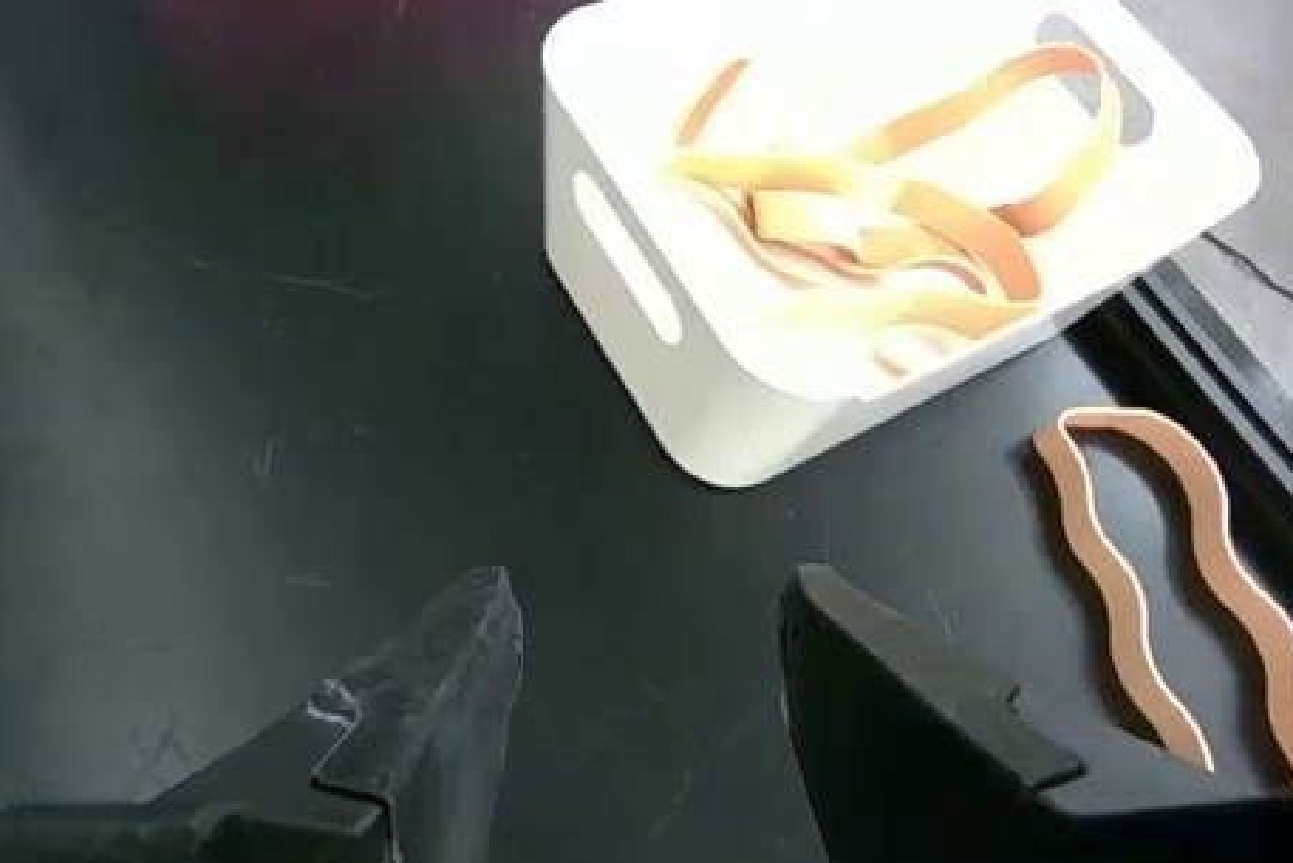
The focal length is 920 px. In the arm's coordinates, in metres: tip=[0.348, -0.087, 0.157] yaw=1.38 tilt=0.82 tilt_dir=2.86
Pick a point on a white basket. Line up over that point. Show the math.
White basket: at (892, 193)
Going straight down, the gripper lands at: (555, 786)
Offset right in the image ≈ 0.115 m
Offset up in the image ≈ 0.197 m
Image right, in the arm's axes = (cos(yaw), sin(yaw)) = (cos(1.38), sin(1.38)) = (0.190, 0.982)
Image up, in the arm's axes = (-sin(yaw), cos(yaw)) = (-0.982, 0.190)
Move = offset right × image right + offset up × image up = 0.115 × (0.190, 0.982) + 0.197 × (-0.982, 0.190) = (-0.172, 0.150) m
Target = tip + move = (0.348, -0.087) + (-0.172, 0.150) = (0.176, 0.063) m
Length of the move = √((-0.172)² + 0.150²) = 0.228 m
Lined up already (within 0.02 m)? 0.228 ≥ 0.02, so no
